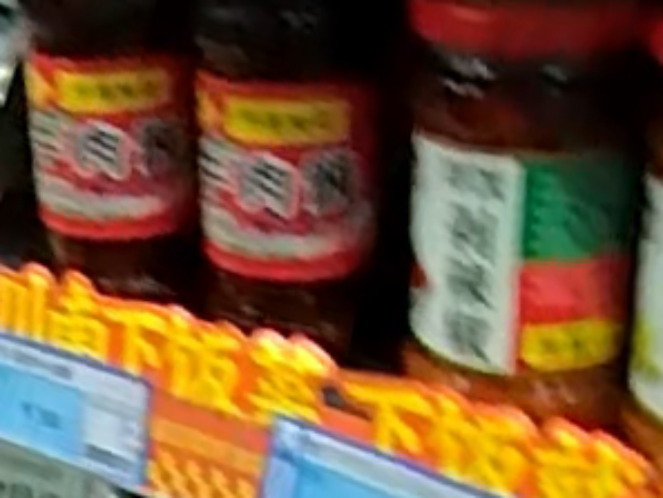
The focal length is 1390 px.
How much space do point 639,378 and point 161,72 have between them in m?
0.18

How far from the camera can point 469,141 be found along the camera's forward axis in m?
0.36

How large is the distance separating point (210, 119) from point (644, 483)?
162 millimetres

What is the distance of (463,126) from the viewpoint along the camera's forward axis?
36.3 centimetres

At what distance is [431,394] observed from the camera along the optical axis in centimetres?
39.2

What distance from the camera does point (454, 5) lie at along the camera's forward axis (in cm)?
35.0

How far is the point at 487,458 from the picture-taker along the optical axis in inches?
15.06

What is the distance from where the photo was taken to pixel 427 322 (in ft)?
1.27

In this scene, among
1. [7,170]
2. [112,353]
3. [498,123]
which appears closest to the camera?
[498,123]

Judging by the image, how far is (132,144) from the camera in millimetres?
446

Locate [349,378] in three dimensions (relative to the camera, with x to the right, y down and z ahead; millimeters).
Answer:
(5, 37, 403)

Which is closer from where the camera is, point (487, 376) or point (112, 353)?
point (487, 376)

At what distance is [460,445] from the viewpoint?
386mm

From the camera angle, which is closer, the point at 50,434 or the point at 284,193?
the point at 284,193

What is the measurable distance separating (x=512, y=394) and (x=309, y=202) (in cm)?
8.4

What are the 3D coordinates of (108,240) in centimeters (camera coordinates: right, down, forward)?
(-7.4, -0.3, 45.9)

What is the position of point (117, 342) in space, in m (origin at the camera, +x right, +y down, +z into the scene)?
(-0.070, 0.031, 0.454)

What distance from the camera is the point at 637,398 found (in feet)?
1.19

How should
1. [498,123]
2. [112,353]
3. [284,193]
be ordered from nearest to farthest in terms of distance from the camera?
[498,123], [284,193], [112,353]

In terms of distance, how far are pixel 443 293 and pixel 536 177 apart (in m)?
0.04

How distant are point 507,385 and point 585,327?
2.6cm

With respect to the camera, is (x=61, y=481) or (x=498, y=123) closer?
(x=498, y=123)

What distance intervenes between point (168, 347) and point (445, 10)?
0.15 meters
